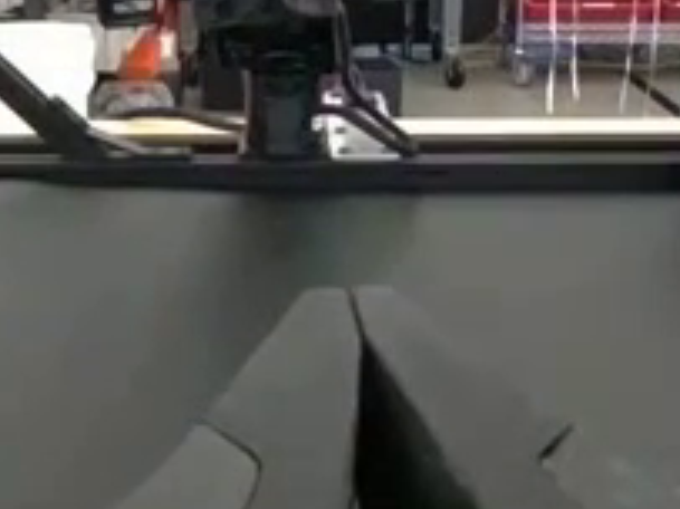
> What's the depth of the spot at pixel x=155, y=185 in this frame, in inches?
The range from the camera to the spot at pixel x=155, y=185 is 29.8 inches.
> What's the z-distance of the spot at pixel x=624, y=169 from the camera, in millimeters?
The spot at pixel x=624, y=169 sits 775 millimeters from the camera.
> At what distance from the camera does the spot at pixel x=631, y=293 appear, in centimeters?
The spot at pixel x=631, y=293 sits 61.6 centimeters from the camera.
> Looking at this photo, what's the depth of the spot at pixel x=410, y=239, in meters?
The spot at pixel x=410, y=239 sits 0.682 meters from the camera.
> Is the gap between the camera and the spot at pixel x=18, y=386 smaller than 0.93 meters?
yes
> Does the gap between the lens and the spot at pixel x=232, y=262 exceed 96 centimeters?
no
